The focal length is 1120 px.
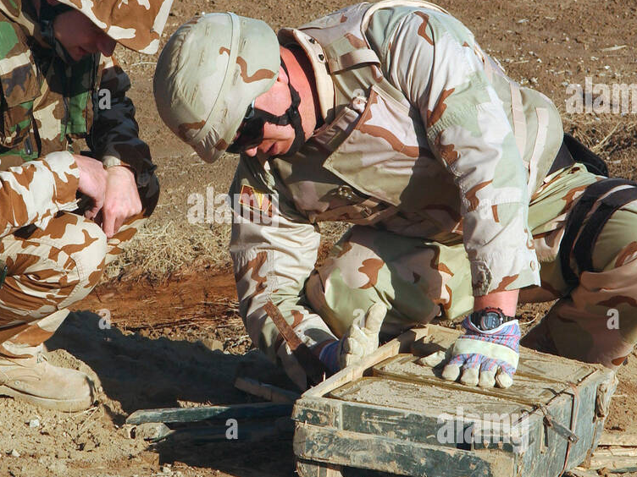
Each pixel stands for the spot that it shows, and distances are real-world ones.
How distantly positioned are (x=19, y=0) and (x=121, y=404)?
1.55 meters

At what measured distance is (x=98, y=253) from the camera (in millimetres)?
3785

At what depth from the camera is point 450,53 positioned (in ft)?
11.3

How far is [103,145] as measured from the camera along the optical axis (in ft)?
13.3

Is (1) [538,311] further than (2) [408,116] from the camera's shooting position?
Yes

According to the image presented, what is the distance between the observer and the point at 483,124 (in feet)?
11.1

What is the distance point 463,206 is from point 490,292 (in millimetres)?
266

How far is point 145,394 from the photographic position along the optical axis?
4.24m

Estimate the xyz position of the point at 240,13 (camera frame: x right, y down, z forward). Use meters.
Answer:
(-0.65, -1.88, 9.31)

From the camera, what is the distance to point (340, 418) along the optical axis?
3118 mm

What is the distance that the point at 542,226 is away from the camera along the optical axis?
3.93m

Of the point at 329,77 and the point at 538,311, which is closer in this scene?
the point at 329,77

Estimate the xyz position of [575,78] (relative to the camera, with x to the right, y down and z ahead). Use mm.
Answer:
(1936, -1212, 8655)

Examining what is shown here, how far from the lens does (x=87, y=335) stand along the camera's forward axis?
472 cm

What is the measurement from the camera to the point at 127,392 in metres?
4.26

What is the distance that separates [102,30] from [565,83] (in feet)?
18.8

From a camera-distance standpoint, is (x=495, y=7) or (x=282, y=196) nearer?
(x=282, y=196)

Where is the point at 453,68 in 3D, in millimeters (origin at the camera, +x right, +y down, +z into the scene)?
(405, -514, 3423)

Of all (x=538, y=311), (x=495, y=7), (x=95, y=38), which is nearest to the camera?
(x=95, y=38)

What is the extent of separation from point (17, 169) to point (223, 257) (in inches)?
87.8

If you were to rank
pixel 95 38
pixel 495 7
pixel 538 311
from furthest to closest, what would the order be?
pixel 495 7, pixel 538 311, pixel 95 38

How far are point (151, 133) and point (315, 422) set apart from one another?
16.1 ft

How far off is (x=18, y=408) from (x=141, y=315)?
4.16 ft
